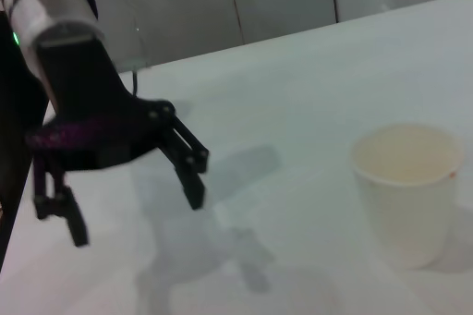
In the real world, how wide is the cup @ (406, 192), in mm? 65 mm
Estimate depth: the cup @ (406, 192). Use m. 0.355 m
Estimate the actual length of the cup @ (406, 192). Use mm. 101 mm
